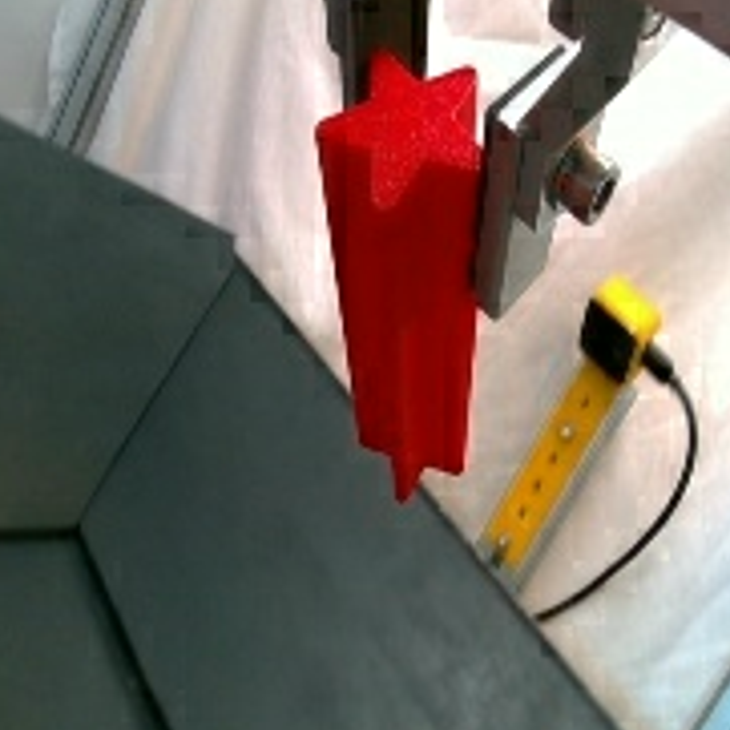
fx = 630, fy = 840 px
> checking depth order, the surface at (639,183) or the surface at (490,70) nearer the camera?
surface at (639,183)
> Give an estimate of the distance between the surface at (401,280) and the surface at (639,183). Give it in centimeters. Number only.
43.5
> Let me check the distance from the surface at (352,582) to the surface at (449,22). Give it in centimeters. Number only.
42.9
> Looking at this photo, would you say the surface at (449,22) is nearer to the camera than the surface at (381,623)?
No
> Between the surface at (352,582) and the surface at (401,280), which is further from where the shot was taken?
surface at (352,582)
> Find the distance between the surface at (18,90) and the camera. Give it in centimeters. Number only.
89.6
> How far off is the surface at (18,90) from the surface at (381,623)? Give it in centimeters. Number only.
80.6
